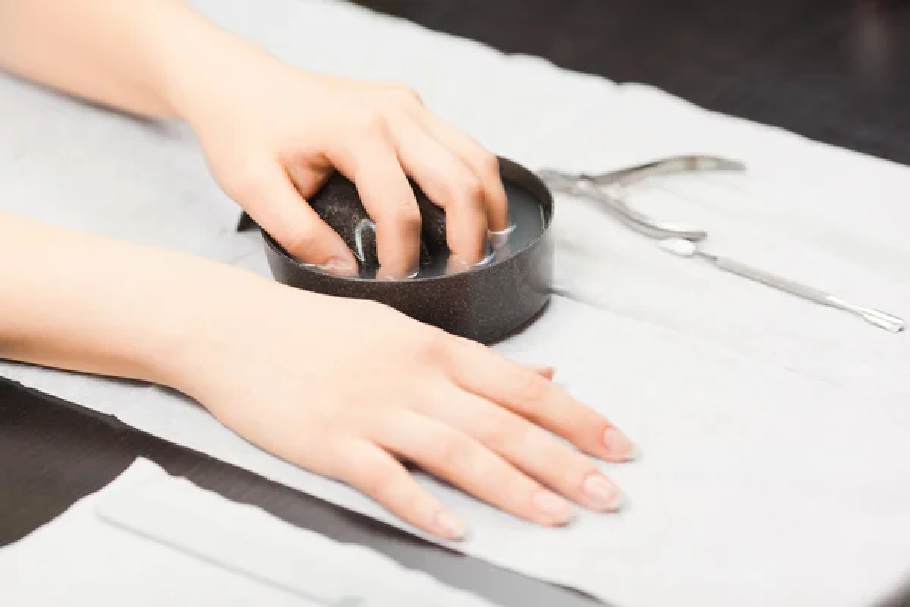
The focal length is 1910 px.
| lens-to-black bowl at (451, 293) distance (inches) | 30 |
